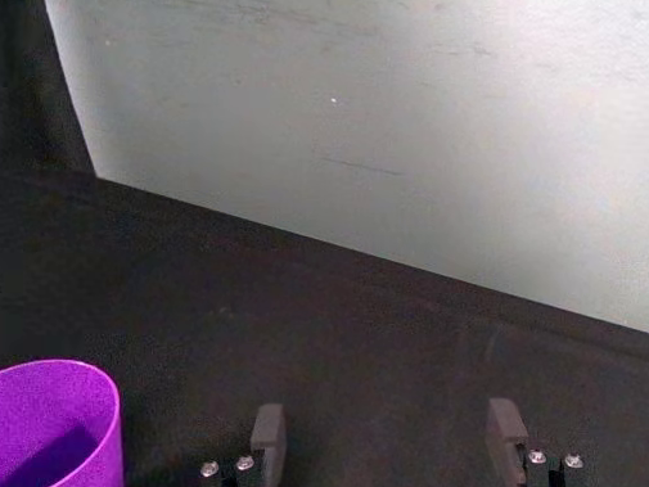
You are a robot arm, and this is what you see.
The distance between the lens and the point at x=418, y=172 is 70.3 centimeters.
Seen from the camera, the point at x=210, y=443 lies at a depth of 28.0 centimeters.
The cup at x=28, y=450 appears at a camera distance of 21.6 centimeters.
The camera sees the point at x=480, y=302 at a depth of 38.8 centimeters.
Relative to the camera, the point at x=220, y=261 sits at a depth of 42.1 centimeters.
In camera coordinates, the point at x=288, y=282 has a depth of 40.1 centimeters.
